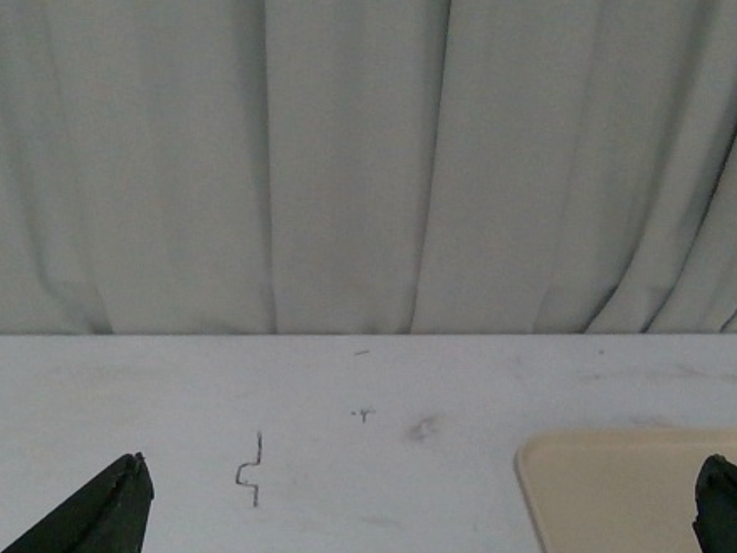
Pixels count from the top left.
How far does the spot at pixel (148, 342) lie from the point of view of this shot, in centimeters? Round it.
58 cm
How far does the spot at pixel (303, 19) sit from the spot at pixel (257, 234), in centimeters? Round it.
16 cm
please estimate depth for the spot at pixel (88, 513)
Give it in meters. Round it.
0.08 m
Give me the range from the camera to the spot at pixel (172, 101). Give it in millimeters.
456 mm
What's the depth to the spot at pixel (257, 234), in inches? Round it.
20 in
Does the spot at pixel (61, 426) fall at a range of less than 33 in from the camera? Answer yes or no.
yes
